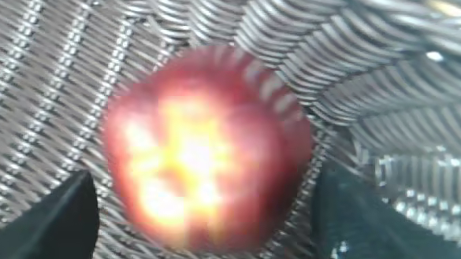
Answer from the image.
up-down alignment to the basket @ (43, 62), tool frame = 2 cm up
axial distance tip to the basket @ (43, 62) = 8 cm
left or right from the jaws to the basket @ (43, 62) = left
